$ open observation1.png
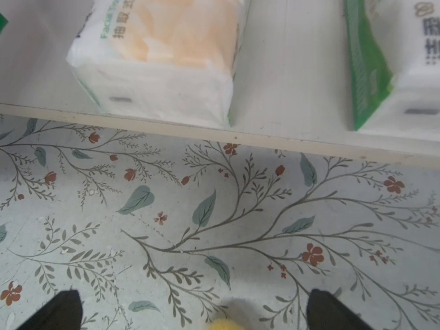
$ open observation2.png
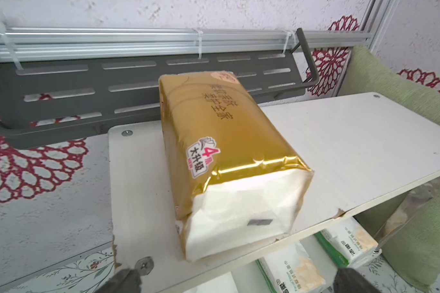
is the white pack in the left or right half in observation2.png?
Right
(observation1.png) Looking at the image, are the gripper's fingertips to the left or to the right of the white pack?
Right
